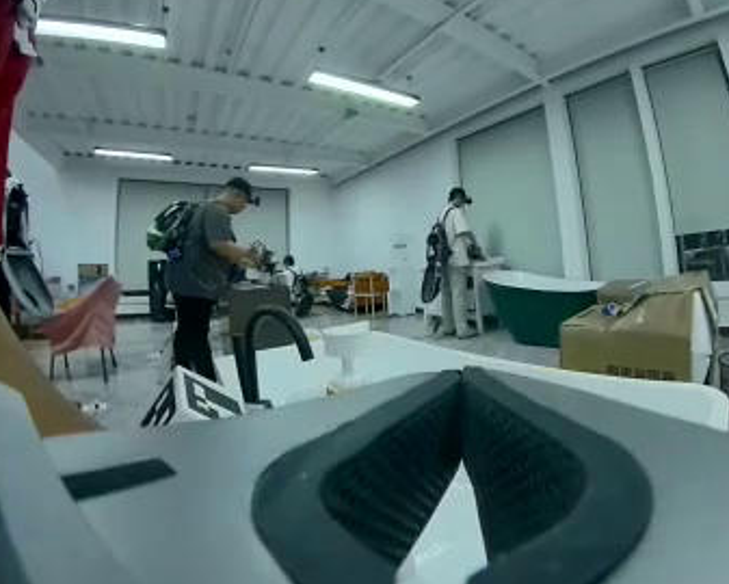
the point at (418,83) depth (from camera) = 11 feet.
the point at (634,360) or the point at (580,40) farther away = The point at (580,40).
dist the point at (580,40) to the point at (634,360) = 10 feet.
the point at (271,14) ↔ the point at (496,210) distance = 11 feet.
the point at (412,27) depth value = 8 feet.
